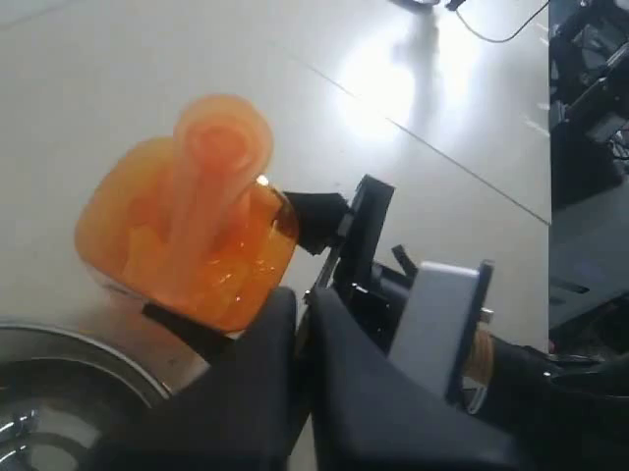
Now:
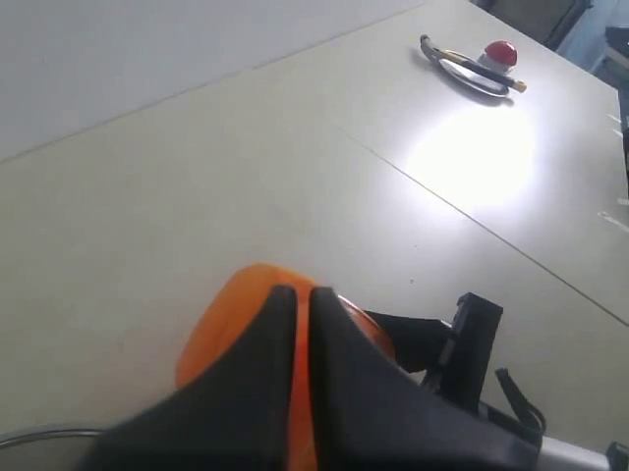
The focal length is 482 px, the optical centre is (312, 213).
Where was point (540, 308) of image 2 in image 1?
[457, 206]
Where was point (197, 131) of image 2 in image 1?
[111, 40]
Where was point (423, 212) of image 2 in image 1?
[351, 120]
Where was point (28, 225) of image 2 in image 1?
out of view
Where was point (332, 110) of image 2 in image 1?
[259, 18]
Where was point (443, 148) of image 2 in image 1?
[374, 58]
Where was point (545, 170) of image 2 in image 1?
[472, 78]
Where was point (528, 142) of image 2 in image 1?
[457, 51]
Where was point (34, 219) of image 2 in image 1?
out of view
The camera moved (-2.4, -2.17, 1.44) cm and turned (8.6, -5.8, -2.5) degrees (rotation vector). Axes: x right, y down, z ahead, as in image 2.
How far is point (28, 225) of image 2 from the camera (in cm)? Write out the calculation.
Same point in image 1: out of view, so can't triangulate
Depth ≈ 43.3 cm
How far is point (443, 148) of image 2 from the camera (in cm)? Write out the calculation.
Same point in image 1: (374, 58)
Lens distortion: small
Without the rotation = (374, 58) rotated by (-8.6, 5.8, 2.5) degrees = (426, 136)
Disparity in x = 426 − 443 = -17 px
Pixels from centre = 426 − 312 = 114 px
Depth = (focal length × move right − pixels from centre × move ahead) ÷ disparity = (482 × (-2.4) − 114 × 1.44) ÷ (-17) = (-1156.8 − 164.16) ÷ (-17) = -1320.96 ÷ (-17) = 77.7 cm
